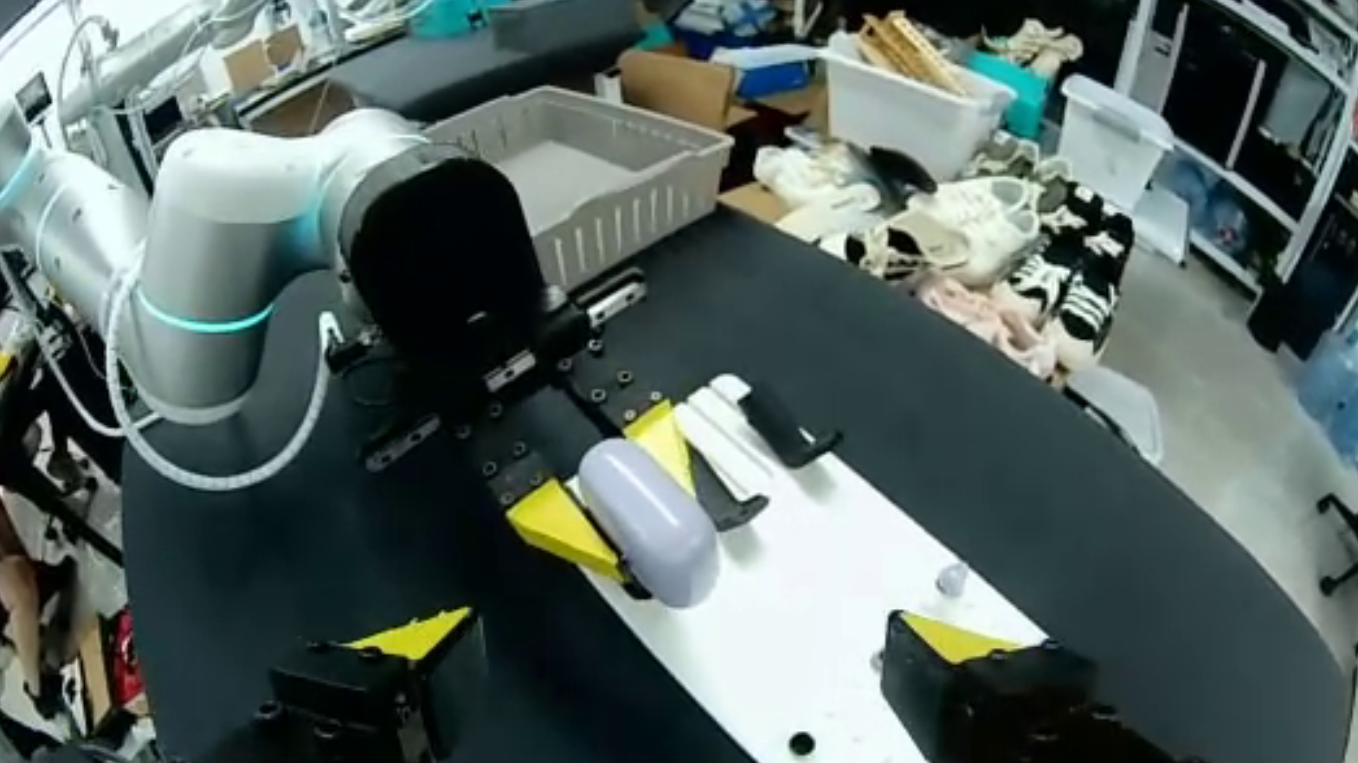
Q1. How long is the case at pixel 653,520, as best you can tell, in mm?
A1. approx. 53 mm

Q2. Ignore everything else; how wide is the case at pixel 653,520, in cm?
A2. approx. 2.6 cm

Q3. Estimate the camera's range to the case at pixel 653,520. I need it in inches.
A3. approx. 5.7 in

